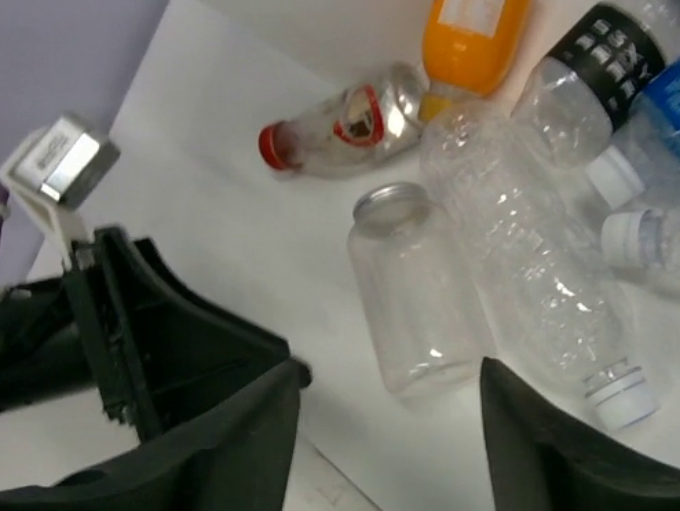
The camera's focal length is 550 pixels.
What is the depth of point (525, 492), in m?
0.095
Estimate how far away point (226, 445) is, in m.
0.092
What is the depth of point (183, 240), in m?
0.543
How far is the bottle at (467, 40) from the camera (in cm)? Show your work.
Real span: about 6.0 cm
Edges: (425, 29), (514, 54)
Span in pixels = sqrt((514 - 425)^2 + (54 - 29)^2) = 92 px
Depth = focal length * real span / span in pixels = 550 * 6.0 / 92 = 35.9 cm
